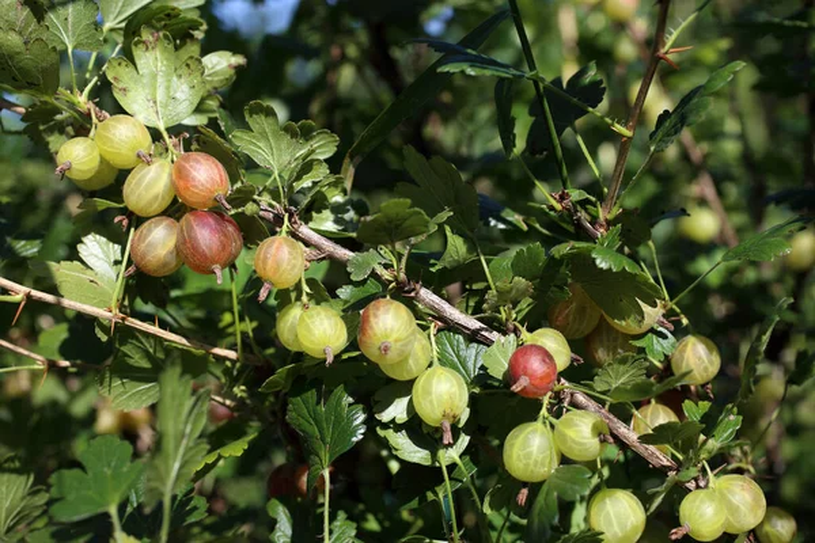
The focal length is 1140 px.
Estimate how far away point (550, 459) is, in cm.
35.3
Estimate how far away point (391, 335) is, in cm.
35.0
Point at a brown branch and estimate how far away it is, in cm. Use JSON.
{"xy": [472, 331], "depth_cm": 37.8}
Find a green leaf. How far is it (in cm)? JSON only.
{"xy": [413, 99], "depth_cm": 39.9}
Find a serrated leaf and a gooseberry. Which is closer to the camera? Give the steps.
Serrated leaf: at (177, 435), depth ~ 31.6 cm
Gooseberry: at (440, 399), depth ~ 35.5 cm
Compare the depths: 31.6 < 35.5
Answer: serrated leaf
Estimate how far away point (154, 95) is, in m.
0.401
